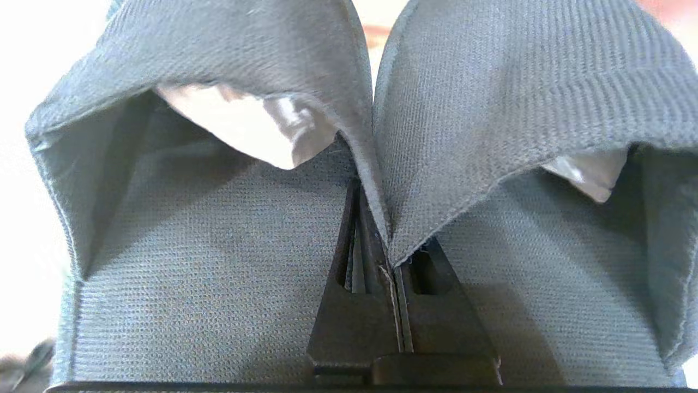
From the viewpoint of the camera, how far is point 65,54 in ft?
1.715

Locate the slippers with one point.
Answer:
[360,164]
